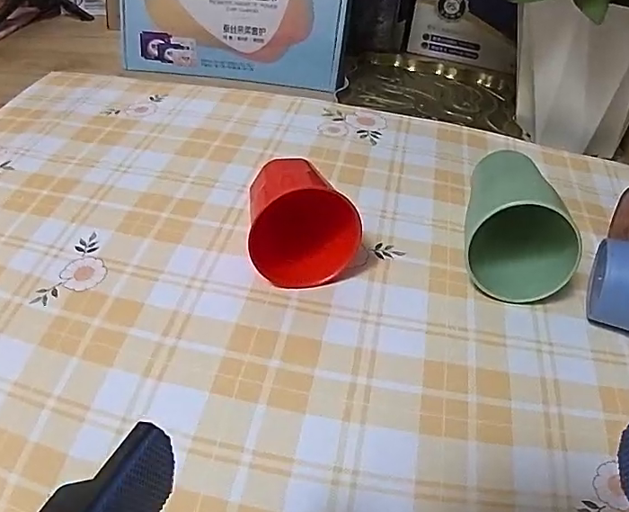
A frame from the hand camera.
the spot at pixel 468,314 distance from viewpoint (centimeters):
32.3
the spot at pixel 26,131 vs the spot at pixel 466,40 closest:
spot at pixel 26,131
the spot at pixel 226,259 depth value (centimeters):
34.6
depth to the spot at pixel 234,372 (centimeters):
28.0
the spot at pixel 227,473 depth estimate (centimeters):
23.5
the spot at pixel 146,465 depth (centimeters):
10.1
